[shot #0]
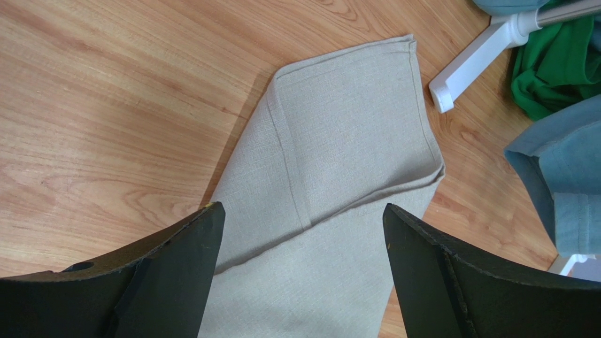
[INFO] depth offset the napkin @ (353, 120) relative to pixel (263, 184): 5 cm.
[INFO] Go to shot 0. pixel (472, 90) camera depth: 39 cm.
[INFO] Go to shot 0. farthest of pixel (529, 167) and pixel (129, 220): Pixel (529, 167).
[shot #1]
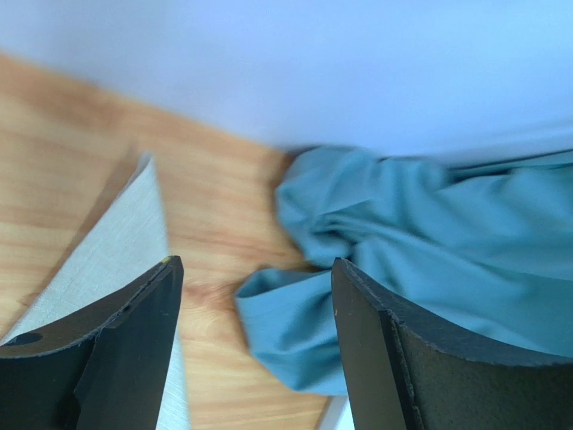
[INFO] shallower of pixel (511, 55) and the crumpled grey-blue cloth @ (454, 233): Pixel (511, 55).
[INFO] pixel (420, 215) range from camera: 36 cm.
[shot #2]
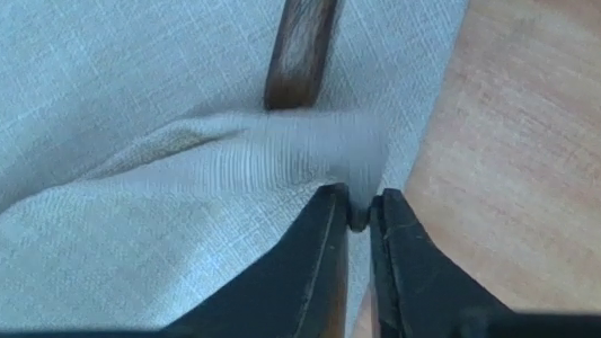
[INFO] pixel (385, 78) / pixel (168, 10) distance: 5 cm.
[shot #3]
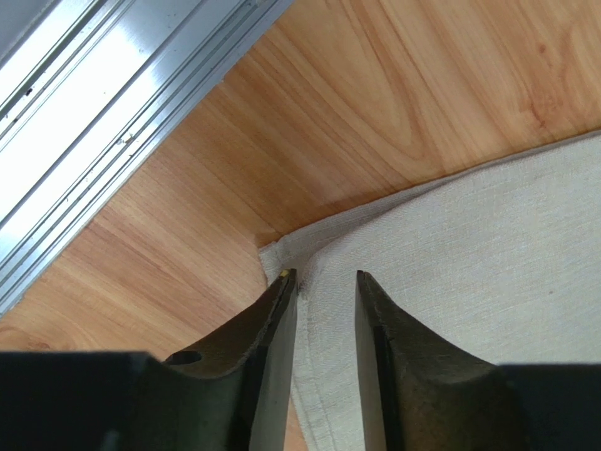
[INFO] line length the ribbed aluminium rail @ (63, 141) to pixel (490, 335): 23 cm.
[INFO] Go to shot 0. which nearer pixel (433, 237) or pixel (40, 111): Pixel (433, 237).
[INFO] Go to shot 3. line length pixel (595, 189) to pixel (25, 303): 27 cm.
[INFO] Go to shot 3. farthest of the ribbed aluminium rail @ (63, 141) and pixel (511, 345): Pixel (511, 345).
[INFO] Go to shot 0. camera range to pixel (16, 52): 17 cm.
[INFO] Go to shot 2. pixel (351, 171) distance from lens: 17 cm.
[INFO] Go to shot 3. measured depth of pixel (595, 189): 20 cm.
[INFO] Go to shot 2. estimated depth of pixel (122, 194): 17 cm.
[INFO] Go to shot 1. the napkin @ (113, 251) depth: 25 cm.
